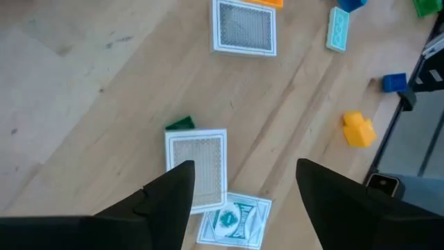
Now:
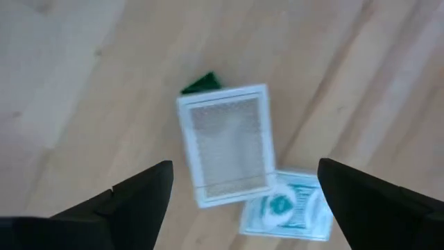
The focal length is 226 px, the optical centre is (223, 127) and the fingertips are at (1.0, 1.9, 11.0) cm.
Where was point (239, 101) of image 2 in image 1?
[207, 138]
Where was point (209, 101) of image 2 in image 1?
[187, 137]
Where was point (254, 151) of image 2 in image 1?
[214, 175]
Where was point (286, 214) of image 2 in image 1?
[232, 227]
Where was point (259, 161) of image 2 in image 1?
[217, 182]
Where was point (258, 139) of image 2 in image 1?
[218, 166]
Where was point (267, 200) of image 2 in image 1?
[219, 214]
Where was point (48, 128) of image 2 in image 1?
[43, 146]
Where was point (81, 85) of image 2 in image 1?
[81, 113]
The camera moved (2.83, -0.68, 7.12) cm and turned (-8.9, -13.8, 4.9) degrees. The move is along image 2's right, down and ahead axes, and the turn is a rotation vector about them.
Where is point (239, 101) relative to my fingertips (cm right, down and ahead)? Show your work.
In image 1: (207, 138)
Lens distortion: small
With the camera's turn undone = (207, 138) rotated by (8.9, 13.8, -4.9) degrees = (261, 102)
Shift in x = 261 − 239 = 22 px
Pixels from centre = 261 − 223 = 38 px
Depth = (focal length × move right − pixels from centre × move ahead) ÷ shift = (226 × 2.83 − 38 × 7.12) ÷ 22 = (639.58 − 270.56) ÷ 22 = 369.02 ÷ 22 = 16.8 cm
Right of the camera = (x − centre x) × depth ÷ focal length = (239 − 223) × 16.8 ÷ 226 = 1.2 cm
Down from the camera = (y − centre y) × depth ÷ focal length = (101 − 127) × 16.8 ÷ 226 = -1.9 cm
Offset = (right, down, depth) − fingertips = (1.2, -1.9, 16.8) − (1.0, 1.9, 11.0) = (0.2, -3.8, 5.8) cm
Between the fingers? no
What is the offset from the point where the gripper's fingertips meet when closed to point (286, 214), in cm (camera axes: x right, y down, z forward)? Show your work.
In image 1: (232, 227)
Lens distortion: small
With the camera's turn undone = (232, 227) rotated by (8.9, 13.8, -4.9) degrees = (293, 187)
Shift in y = 187 − 214 = -27 px
Pixels from centre = 187 − 127 = 60 px
Depth = (focal length × move down − pixels from centre × move ahead) ÷ shift = (226 × (-0.68) − 60 × 7.12) ÷ (-27) = (-153.68 − 427.2) ÷ (-27) = -580.88 ÷ (-27) = 21.5 cm
Right of the camera = (x − centre x) × depth ÷ focal length = (286 − 223) × 21.5 ÷ 226 = 6.0 cm
Down from the camera = (y − centre y) × depth ÷ focal length = (214 − 127) × 21.5 ÷ 226 = 8.3 cm
Offset = (right, down, depth) − fingertips = (6.0, 8.3, 21.5) − (1.0, 1.9, 11.0) = (5.0, 6.4, 10.5) cm
Between the fingers? no
